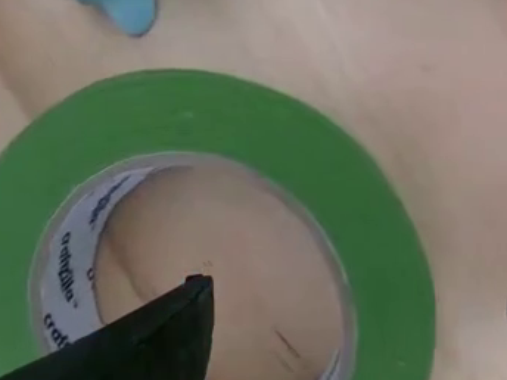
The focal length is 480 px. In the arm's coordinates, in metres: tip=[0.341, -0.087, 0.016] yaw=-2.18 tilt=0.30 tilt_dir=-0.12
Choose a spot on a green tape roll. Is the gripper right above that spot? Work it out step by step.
Green tape roll: pixel (148, 122)
Where the gripper would land: (368, 301)
Gap right in the image: about -0.048 m
Gap up in the image: about 0.041 m
Image right, in the arm's axes = (cos(yaw), sin(yaw)) = (cos(-2.18), sin(-2.18)) = (-0.572, -0.820)
Image up, in the arm's axes = (-sin(yaw), cos(yaw)) = (0.820, -0.572)
Move = gap right * image right + gap up * image up = -0.048 * (-0.572, -0.820) + 0.041 * (0.820, -0.572) = (0.061, 0.016) m
Target = tip + move = (0.341, -0.087) + (0.061, 0.016) = (0.402, -0.071) m
Distance to move = sqrt(0.061^2 + 0.016^2) = 0.063 m
Lined up (within 0.02 m)? 0.063 >= 0.02, so no
